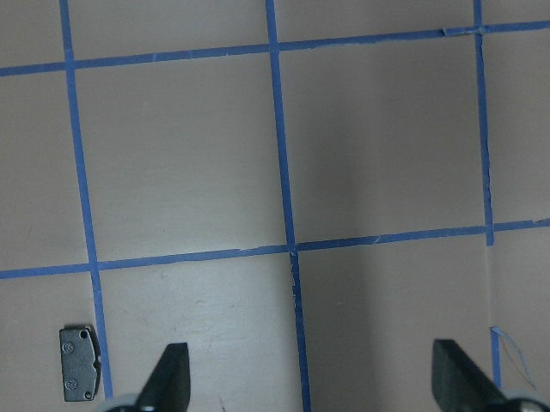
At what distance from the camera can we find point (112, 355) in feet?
1.59

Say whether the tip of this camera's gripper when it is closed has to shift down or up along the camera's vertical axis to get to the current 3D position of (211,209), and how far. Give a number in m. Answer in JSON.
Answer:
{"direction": "up", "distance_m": 0.056}

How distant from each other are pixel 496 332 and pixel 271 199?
32.4cm

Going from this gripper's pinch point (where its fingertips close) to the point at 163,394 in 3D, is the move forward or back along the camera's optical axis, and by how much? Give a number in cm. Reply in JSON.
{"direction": "back", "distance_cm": 4.6}

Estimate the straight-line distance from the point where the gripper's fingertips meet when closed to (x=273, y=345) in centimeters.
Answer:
34.9

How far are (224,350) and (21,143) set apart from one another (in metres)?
0.35

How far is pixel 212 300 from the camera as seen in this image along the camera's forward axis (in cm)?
48.5

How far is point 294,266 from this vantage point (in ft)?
1.59

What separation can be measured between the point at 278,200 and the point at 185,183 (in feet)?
0.37

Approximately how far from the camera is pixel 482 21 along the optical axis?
0.47 meters

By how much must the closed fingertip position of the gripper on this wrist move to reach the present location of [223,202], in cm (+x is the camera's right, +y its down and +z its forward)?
(-7.7, -6.4, 31.9)

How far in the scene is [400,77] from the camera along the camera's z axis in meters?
0.47

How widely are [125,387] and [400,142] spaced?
1.472 ft

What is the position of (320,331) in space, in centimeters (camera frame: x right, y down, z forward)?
(5.3, 15.3, 49.0)

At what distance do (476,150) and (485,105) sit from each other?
0.06m

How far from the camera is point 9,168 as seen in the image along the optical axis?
47.1 cm

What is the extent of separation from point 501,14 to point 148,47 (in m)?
0.42

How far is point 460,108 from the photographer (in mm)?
478

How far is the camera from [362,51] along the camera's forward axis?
0.47m

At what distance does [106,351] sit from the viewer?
0.49 meters

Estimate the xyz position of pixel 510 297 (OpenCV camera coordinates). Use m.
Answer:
(0.288, 0.111, 0.493)

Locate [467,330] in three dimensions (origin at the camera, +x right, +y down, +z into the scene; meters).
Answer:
(0.235, 0.153, 0.494)
